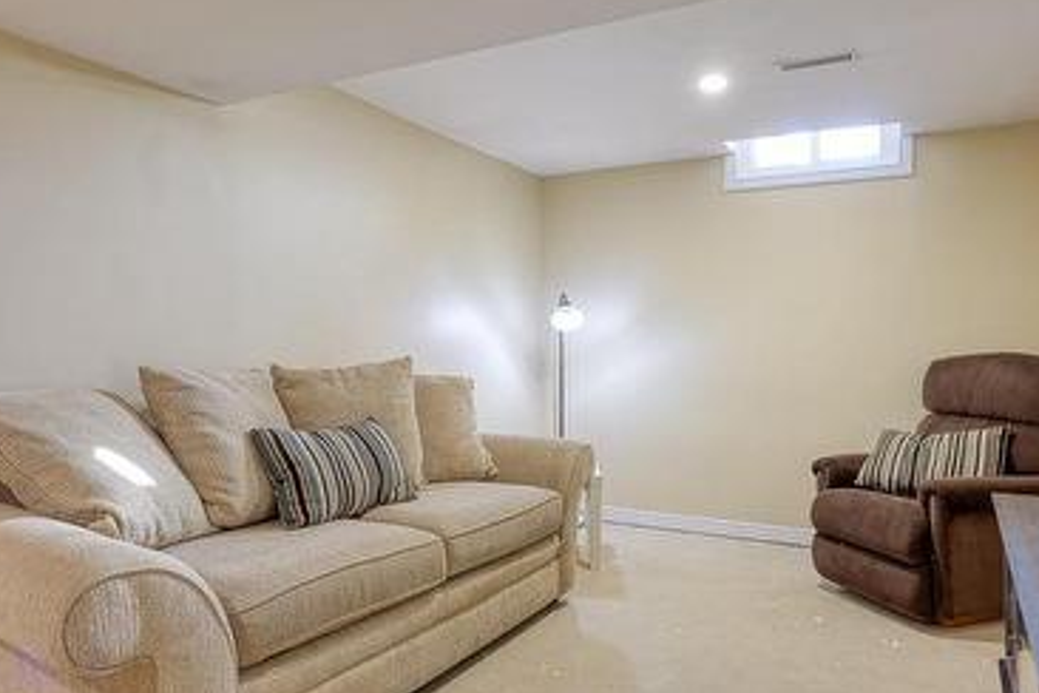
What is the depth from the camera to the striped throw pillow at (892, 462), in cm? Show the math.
Opposite edges: (893, 429), (883, 492)
Real size across the view ≈ 28.4 cm
Size in the image = √((893 − 883)² + (492 − 429)²) = 64 px
Focal length ≈ 730 px
Depth = focal length × real size ÷ size in the image = 730 × 28.4 ÷ 64 = 323.9 cm
